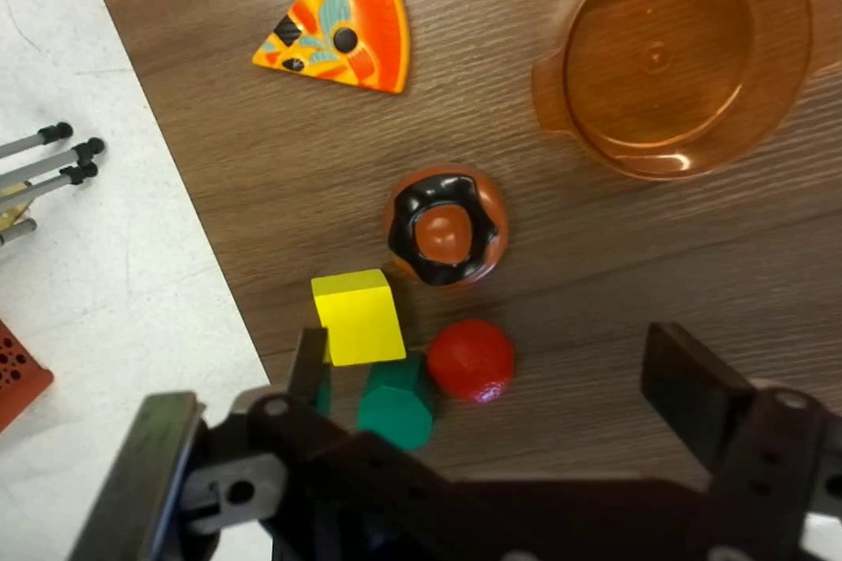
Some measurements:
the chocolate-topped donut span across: 2.1 inches
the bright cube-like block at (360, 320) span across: 1.5 inches
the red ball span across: 1.7 inches
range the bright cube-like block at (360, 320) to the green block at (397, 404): 1.8 inches
